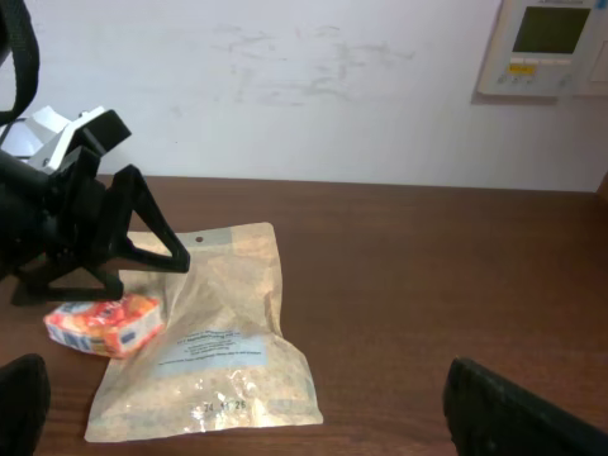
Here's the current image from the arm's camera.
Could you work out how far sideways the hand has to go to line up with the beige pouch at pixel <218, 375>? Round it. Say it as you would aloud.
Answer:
Two centimetres to the left.
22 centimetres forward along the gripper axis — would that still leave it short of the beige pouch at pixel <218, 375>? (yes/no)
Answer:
No.
